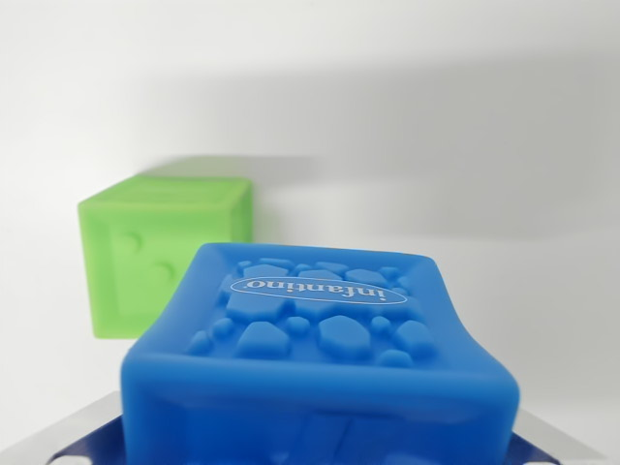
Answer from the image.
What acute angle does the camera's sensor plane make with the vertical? ~74°.
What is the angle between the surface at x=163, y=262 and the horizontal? ~2°.
